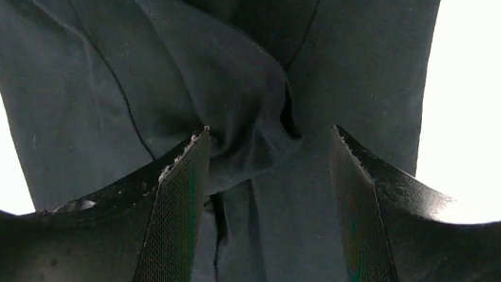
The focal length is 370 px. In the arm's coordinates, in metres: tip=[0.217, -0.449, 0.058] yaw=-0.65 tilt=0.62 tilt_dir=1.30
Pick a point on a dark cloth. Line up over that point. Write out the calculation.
Dark cloth: pixel (153, 0)
Going straight down, the gripper lands at: (278, 114)
Gap right in the image ≈ -0.055 m
Gap up in the image ≈ 0.050 m
Image right, in the arm's axes = (cos(yaw), sin(yaw)) = (cos(-0.65), sin(-0.65)) = (0.796, -0.605)
Image up, in the arm's axes = (-sin(yaw), cos(yaw)) = (0.605, 0.796)
Move = gap right × image right + gap up × image up = -0.055 × (0.796, -0.605) + 0.050 × (0.605, 0.796) = (-0.014, 0.073) m
Target = tip + move = (0.217, -0.449) + (-0.014, 0.073) = (0.203, -0.376) m
Distance to move = √((-0.014)² + 0.073²) = 0.074 m
Lined up to begin with (within 0.02 m)? 0.074 ≥ 0.02, so no
